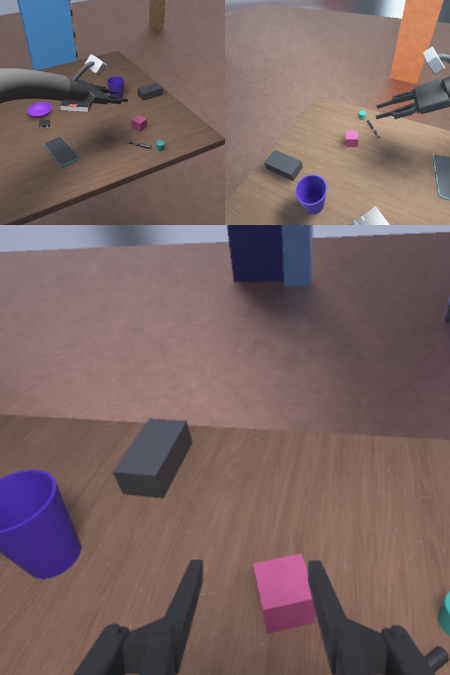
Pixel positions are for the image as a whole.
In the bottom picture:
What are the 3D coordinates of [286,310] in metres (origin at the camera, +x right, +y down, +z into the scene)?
(0.434, -0.982, 2.718)

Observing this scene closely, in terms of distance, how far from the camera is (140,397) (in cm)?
207.1

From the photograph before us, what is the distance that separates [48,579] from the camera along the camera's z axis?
0.371 metres

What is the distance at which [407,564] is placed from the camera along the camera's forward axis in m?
0.323

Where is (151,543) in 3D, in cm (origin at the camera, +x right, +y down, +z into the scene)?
(-7.2, 9.3, 38.5)

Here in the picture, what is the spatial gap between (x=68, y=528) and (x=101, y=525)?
54 mm

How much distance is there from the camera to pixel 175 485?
0.442 metres

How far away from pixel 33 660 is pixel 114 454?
0.247 meters

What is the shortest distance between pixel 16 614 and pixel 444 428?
1.650 m

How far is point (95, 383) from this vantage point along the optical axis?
2.253m

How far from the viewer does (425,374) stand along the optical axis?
6.143ft

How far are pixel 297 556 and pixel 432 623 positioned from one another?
0.116m

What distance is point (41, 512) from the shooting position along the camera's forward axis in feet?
1.060

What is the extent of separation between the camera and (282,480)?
42.4 centimetres

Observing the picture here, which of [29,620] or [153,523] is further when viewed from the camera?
[153,523]
